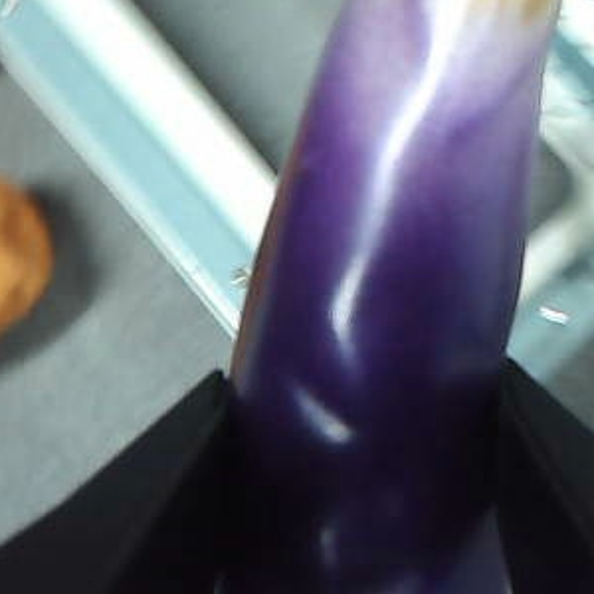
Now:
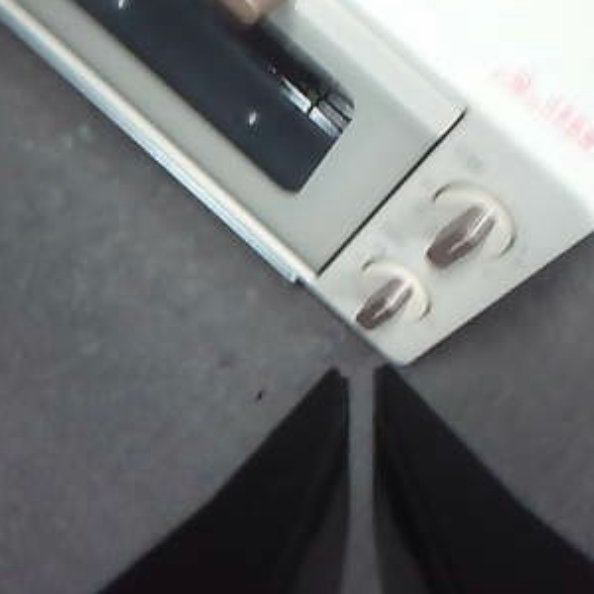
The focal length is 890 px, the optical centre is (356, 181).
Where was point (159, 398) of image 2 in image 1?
hidden
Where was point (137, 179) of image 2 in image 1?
hidden
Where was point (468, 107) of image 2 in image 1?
out of view
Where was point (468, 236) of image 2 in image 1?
out of view
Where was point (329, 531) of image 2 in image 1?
on the gripper
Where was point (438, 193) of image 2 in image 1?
out of view
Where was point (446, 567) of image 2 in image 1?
on the gripper
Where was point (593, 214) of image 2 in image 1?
out of view
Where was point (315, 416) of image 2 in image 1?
on the gripper
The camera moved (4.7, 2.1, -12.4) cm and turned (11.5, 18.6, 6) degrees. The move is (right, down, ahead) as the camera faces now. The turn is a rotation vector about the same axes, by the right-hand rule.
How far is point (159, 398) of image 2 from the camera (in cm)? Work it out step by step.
Match in image 1: hidden, so can't triangulate
Depth ≈ 43.3 cm
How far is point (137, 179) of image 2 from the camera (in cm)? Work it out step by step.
Match in image 1: hidden, so can't triangulate
Depth ≈ 48.5 cm
